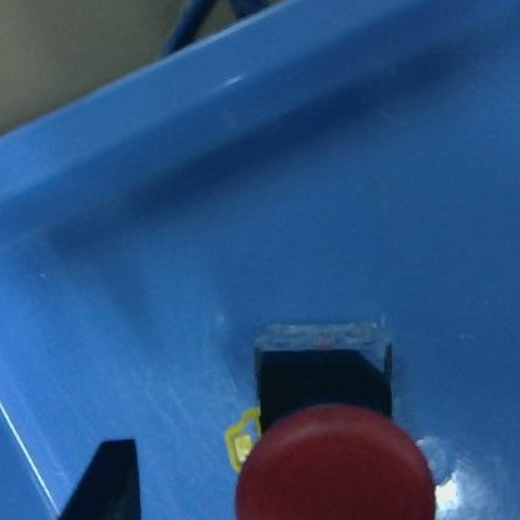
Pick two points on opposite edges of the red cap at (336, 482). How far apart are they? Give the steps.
True size ~ 4.2 cm
Endpoints: (239, 482), (432, 482)
Size in pixels = 432 - 239 = 193 px
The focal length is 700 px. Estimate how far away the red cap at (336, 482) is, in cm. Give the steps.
Depth = focal length * true size / size in pixels = 700 * 4.2 / 193 = 15.2 cm
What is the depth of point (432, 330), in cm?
20.0
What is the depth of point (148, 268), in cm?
19.6
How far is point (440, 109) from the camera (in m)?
0.19
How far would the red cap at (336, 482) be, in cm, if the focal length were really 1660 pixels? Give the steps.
Depth = focal length * true size / size in pixels = 1660 * 4.2 / 193 = 36.1 cm
